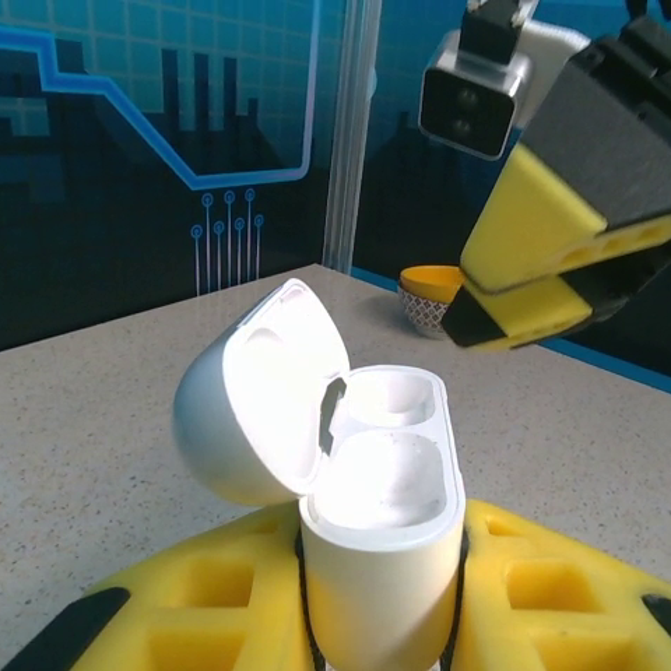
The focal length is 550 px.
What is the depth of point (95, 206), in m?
0.585
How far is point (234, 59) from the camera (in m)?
0.667
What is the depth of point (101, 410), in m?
0.477
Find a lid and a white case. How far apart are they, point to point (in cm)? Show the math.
Lid: at (257, 399), depth ≈ 6.4 cm
White case: at (379, 559), depth ≈ 6.0 cm
Gap in the image plane ≈ 2.2 cm
Depth gap = 6.4 − 6.0 = 0.4 cm
Distance = √(gap in the image plane² + depth gap²) = √(2.2² + 0.4²) = 2.2 cm
